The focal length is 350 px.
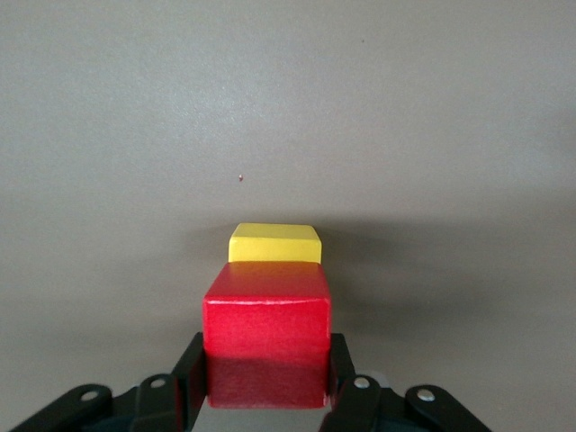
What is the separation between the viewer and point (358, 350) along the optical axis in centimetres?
24.1

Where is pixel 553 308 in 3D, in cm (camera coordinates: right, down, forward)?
(18.4, 6.2, 24.2)

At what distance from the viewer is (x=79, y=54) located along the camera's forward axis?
0.20 metres

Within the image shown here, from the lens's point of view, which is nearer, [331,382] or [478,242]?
[331,382]

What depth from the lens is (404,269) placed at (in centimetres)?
23.3

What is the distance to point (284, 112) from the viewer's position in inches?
8.42

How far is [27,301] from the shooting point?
9.00 inches

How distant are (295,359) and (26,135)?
0.21 metres

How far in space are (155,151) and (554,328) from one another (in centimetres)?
29.7

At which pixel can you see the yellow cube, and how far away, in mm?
[274,244], 179 mm

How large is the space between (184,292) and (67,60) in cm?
15.8

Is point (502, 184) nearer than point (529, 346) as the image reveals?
Yes

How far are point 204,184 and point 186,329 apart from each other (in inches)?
3.92

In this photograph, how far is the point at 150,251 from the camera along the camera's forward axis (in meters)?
0.23

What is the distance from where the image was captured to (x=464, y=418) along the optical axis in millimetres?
95

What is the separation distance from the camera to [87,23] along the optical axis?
20.2 centimetres

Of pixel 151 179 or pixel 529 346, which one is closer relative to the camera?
pixel 151 179

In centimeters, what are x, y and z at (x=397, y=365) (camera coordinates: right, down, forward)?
(7.5, 10.3, 24.5)
